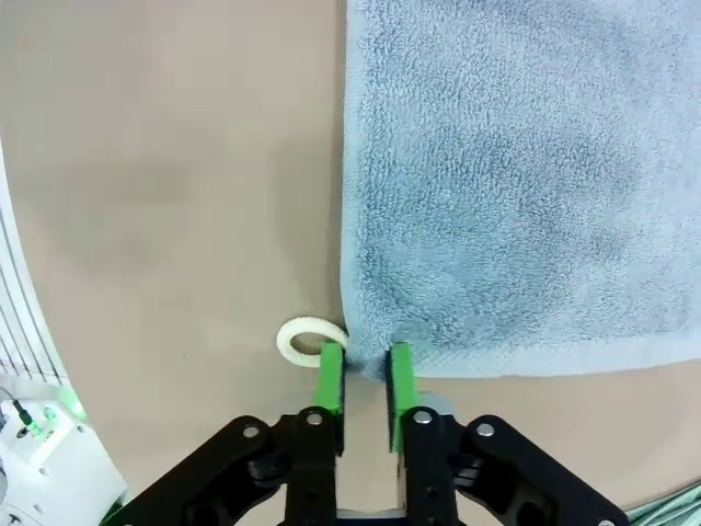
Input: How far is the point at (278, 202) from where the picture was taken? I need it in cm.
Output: About 13.4 cm.
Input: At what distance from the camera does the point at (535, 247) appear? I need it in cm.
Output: 13.7 cm from the camera.
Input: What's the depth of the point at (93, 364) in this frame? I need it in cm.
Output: Approximately 17.0 cm.
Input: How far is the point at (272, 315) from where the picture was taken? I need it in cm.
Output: I'd estimate 15.2 cm.
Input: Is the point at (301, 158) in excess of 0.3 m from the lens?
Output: no
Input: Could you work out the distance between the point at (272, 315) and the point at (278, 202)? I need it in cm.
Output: It's about 4.5 cm.
